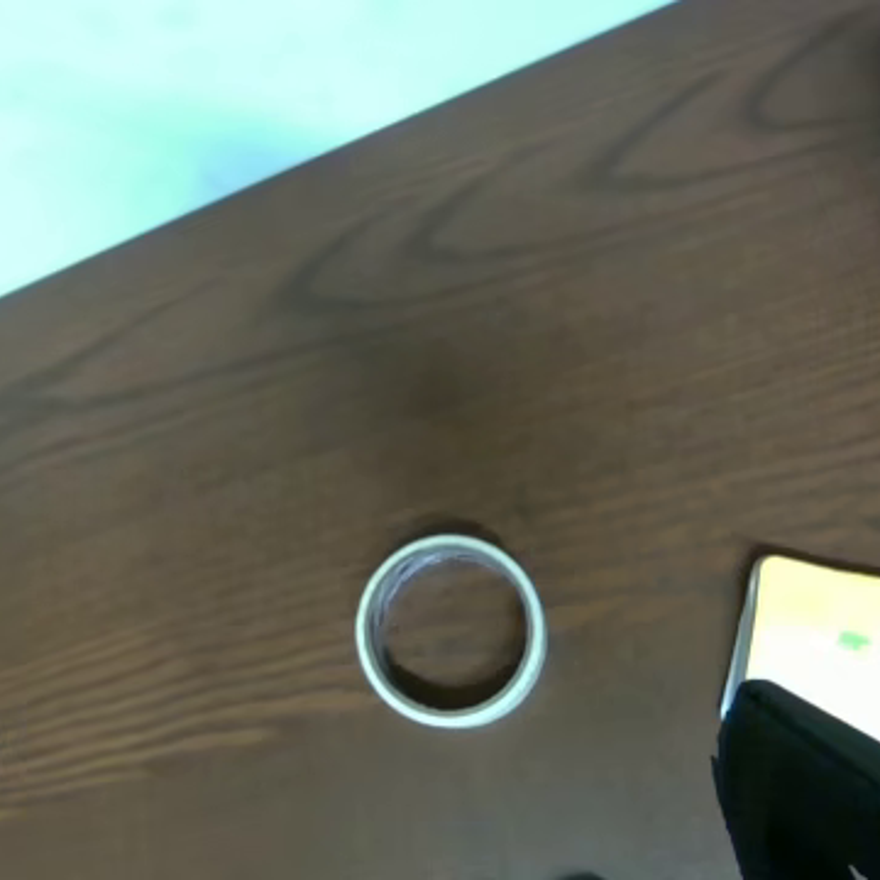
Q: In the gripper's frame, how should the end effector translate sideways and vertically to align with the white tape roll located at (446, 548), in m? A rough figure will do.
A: right by 0.05 meters, down by 0.15 meters
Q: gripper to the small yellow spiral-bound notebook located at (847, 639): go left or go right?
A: right
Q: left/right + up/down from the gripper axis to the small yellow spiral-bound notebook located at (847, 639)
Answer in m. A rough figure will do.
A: right by 0.21 meters, down by 0.15 meters
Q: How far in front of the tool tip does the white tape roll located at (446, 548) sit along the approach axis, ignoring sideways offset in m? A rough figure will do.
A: 0.26 meters
